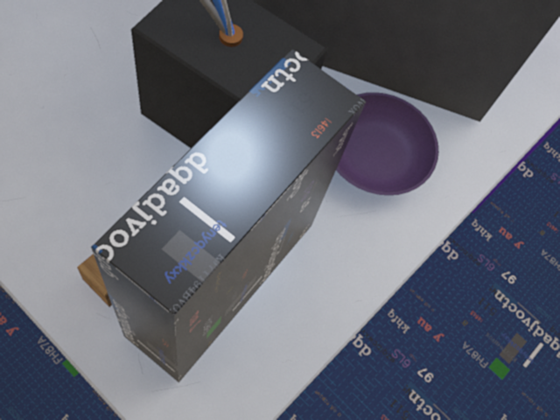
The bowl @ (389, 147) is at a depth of 25 in.
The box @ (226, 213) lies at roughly 14 in from the camera.
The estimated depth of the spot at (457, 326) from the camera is 60 in.
